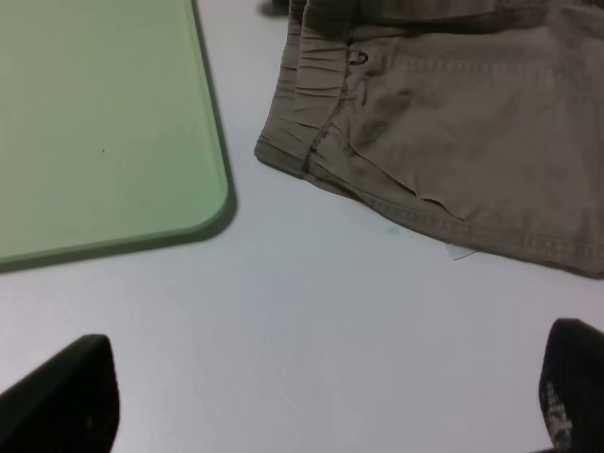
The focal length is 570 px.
Tell me how far it is between pixel 68,287 and the small white label at 460,251. about 265 mm
Give me the direct distance from pixel 142,214 to pixel 244,411. about 154 mm
Guess how far pixel 68,287 is from the lens. about 376 mm
Can you tell how far the small white label at 460,251 is from the camera? about 406 mm
Under 200 mm from the camera, pixel 343,233? (yes/no) no
Quick one: pixel 244,411 nearer the lens than pixel 142,214? (yes/no) yes
